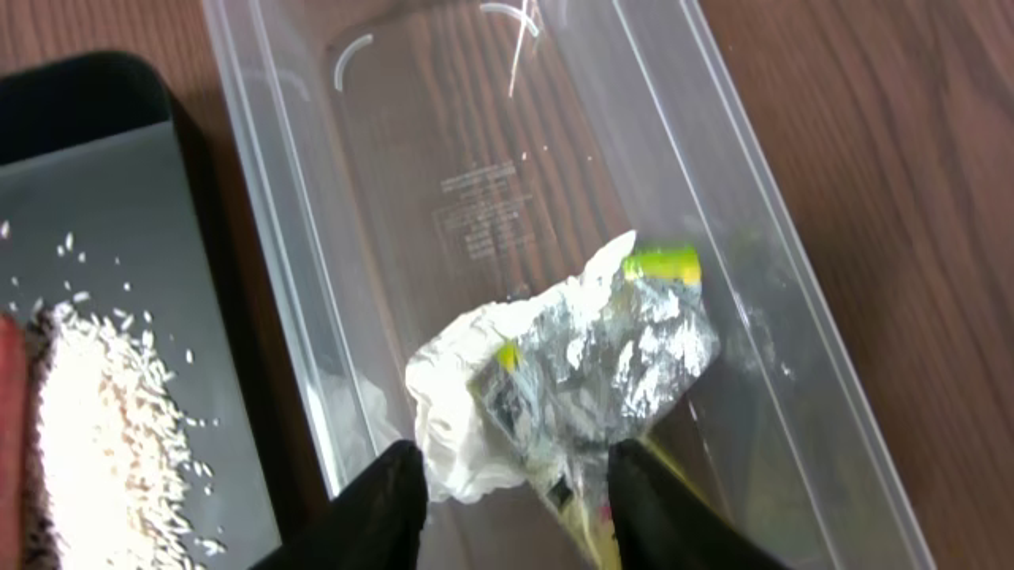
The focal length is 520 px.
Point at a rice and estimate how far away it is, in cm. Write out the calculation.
Location: (106, 488)
Endpoints: (29, 436), (184, 434)
Apparent size = sqrt((184 - 29)^2 + (436 - 434)^2) = 155 px
Actual size ≈ 6.1 cm
Depth = focal length * actual size / apparent size = 520 * 6.1 / 155 = 20.5 cm
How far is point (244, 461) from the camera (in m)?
0.21
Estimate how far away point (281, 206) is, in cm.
14.9
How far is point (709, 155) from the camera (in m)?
0.15
